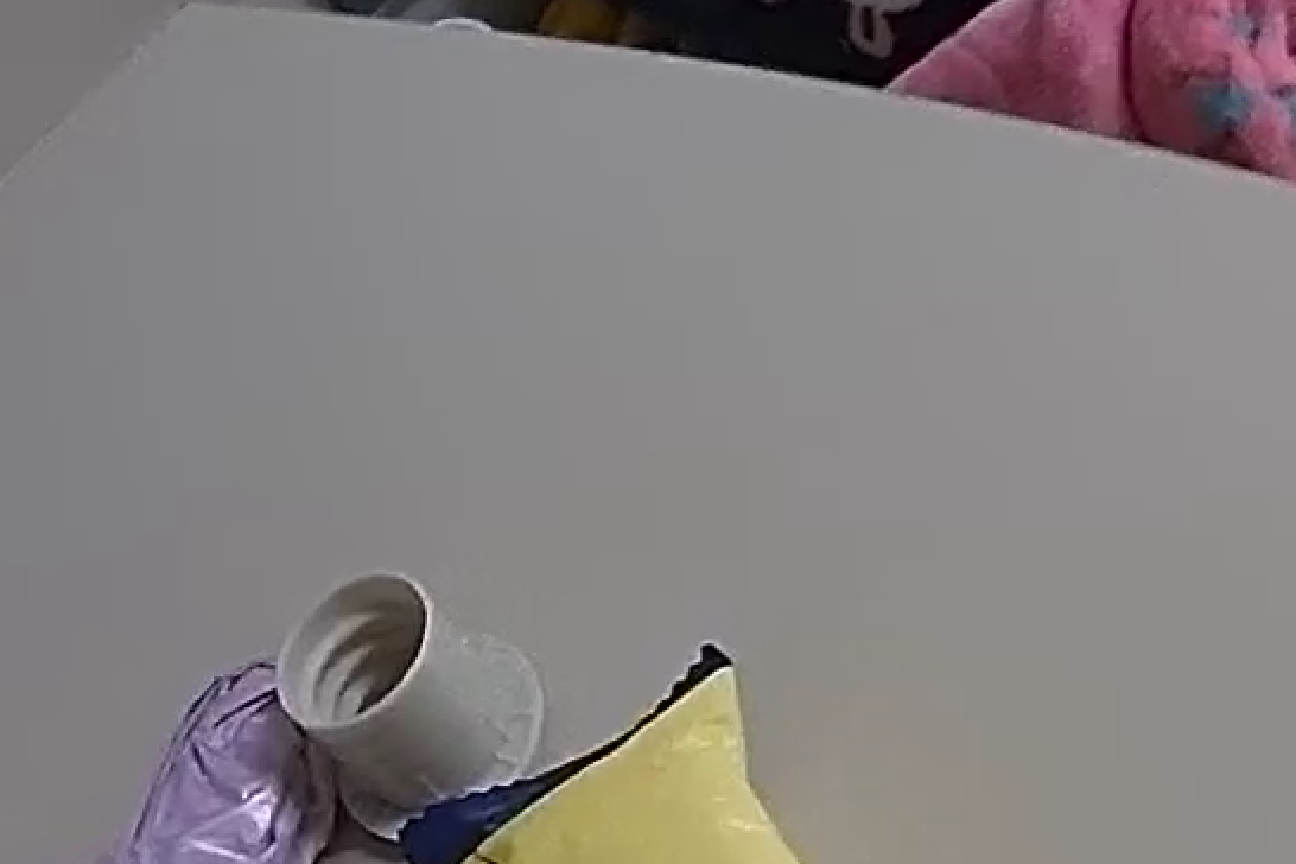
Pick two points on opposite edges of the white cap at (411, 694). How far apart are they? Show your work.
Physical span ≈ 3.3 cm
Opposite edges: (354, 579), (462, 795)
Apparent span = √((462 - 354)² + (795 - 579)²) = 241 px
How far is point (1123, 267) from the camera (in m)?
0.218
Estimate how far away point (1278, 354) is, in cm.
19.9
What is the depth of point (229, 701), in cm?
19.5
